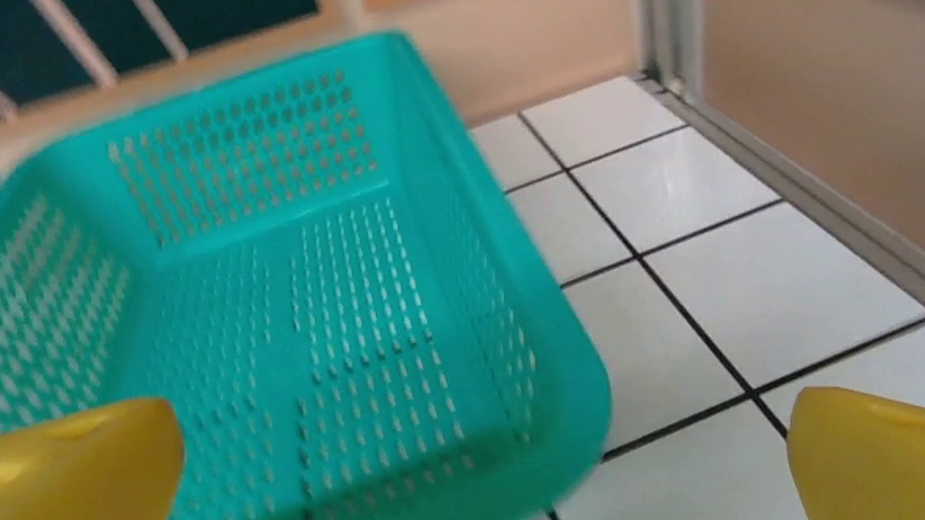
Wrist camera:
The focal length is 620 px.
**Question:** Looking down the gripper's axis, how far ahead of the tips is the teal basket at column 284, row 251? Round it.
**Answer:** approximately 12 inches

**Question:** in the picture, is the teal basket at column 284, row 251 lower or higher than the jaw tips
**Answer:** higher

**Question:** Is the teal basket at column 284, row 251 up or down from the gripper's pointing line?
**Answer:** down

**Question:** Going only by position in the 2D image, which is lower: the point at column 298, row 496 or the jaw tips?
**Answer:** the point at column 298, row 496

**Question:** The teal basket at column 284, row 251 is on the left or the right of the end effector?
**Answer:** left

